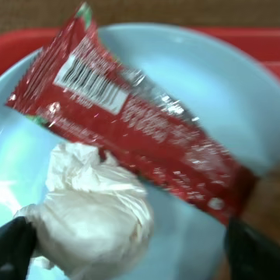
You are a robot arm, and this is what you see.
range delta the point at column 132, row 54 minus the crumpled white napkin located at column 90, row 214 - 4 cm
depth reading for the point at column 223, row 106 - 14 cm
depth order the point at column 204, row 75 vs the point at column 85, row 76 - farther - the point at column 204, row 75
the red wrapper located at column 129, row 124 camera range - 11 cm
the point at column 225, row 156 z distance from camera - 13 cm
